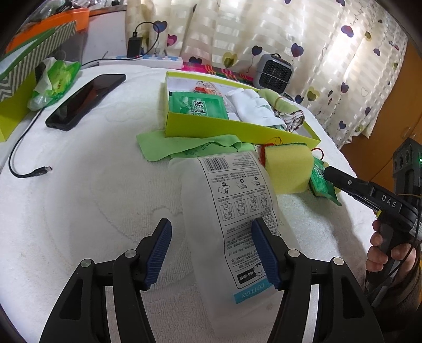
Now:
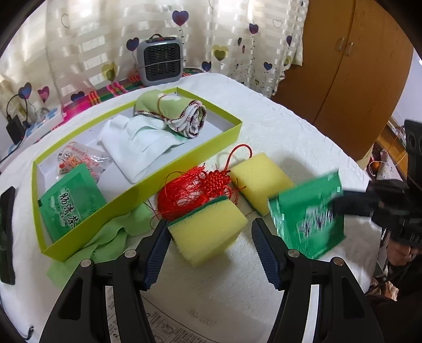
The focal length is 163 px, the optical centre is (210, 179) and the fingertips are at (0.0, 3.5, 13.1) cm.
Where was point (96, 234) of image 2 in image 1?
[217, 136]
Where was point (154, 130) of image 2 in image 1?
[271, 112]
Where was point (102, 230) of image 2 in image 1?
[224, 136]
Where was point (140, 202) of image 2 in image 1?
[252, 140]
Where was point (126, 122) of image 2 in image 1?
[256, 96]
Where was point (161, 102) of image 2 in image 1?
[279, 100]
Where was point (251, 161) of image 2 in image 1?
[322, 160]
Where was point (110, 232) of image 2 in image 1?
[230, 140]
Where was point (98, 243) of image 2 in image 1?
[217, 141]
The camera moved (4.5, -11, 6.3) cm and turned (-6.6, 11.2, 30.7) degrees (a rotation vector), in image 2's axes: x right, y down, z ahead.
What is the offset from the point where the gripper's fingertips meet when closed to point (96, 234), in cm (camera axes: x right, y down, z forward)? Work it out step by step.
Same point in image 1: (217, 136)
Lens distortion: too large to triangulate
Estimated depth ≈ 11.7 cm
Right of the camera ≈ -10.6 cm
Down from the camera ≈ 5.1 cm
Offset = (right, down, depth) - fingertips = (-10.6, 5.1, 11.7) - (0.0, 3.5, 13.1) = (-10.6, 1.6, -1.4) cm
Is that point where the fingertips would close? no
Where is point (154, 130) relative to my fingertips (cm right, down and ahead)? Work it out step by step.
Same point in image 1: (271, 112)
Lens distortion: too large to triangulate
Estimated depth ≈ 18.2 cm
Right of the camera ≈ -6.8 cm
Down from the camera ≈ -5.9 cm
Offset = (right, down, depth) - fingertips = (-6.8, -5.9, 18.2) - (0.0, 3.5, 13.1) = (-6.8, -9.4, 5.1) cm
Is that point where the fingertips would close? no
